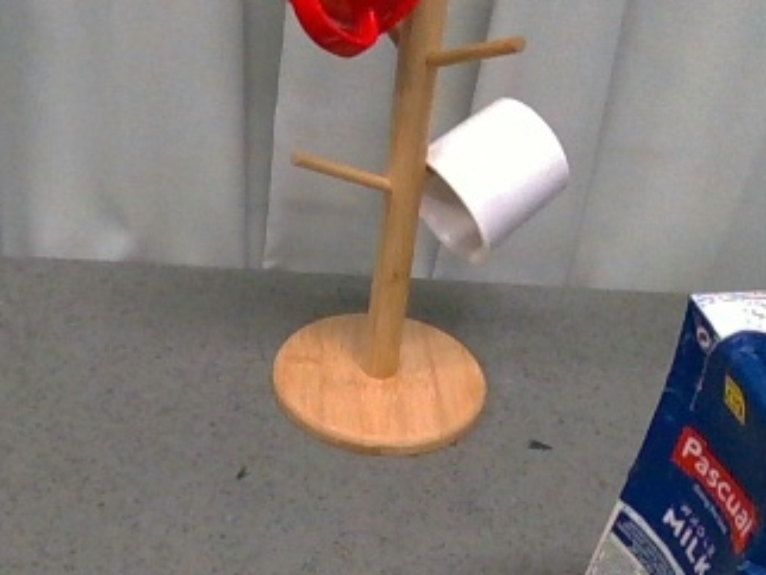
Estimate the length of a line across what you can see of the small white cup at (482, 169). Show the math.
True size ≈ 6.3 cm
Edges: (452, 129), (522, 222)
Size in pixels = √((522 - 452)² + (222 - 129)²) = 116 px
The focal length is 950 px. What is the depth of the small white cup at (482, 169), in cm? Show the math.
Depth = focal length · true size / size in pixels = 950 · 6.3 / 116 = 51.6 cm
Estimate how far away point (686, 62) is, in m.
0.61
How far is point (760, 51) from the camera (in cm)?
60.0
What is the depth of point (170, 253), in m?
0.69
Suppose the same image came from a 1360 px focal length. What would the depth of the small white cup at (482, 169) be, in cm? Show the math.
Depth = focal length · true size / size in pixels = 1360 · 6.3 / 116 = 73.9 cm
